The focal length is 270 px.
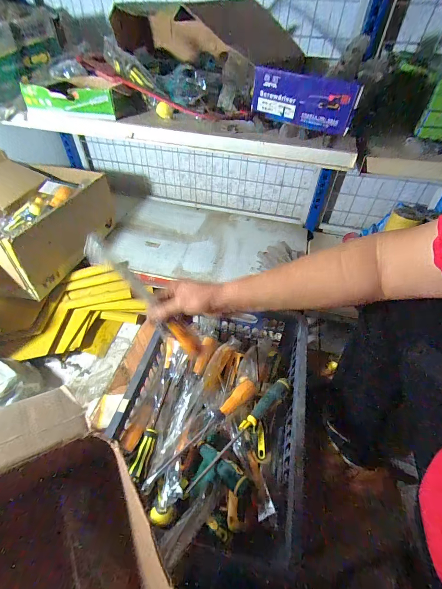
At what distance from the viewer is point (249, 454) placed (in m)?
0.481

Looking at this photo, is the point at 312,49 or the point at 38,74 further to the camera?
the point at 312,49

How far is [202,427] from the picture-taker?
0.477m

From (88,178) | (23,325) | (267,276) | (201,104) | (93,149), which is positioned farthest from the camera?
(93,149)

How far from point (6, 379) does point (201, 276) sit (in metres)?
0.504

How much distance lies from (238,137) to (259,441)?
54.4cm

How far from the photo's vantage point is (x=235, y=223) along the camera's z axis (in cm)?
98.2

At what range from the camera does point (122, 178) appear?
1.005 m

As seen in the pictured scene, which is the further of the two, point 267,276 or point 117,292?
point 117,292

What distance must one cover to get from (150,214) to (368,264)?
804 millimetres

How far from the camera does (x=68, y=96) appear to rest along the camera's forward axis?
478 mm

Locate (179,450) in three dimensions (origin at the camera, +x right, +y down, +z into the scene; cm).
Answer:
(-6.9, 25.6, 44.9)

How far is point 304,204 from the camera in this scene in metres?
0.978

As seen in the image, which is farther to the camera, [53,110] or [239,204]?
[239,204]

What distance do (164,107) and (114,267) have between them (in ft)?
1.416

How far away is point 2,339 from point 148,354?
372 millimetres

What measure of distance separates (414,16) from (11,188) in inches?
41.15

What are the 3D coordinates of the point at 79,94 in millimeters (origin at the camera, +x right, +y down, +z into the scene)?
(-247, -349, 479)

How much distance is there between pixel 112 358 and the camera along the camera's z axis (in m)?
0.715

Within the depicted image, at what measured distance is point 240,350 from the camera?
595mm

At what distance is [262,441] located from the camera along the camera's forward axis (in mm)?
491

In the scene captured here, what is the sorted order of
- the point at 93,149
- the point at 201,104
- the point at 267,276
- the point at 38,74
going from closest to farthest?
the point at 267,276, the point at 201,104, the point at 38,74, the point at 93,149

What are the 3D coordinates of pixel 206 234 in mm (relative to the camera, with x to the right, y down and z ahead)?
(-50, -200, 923)
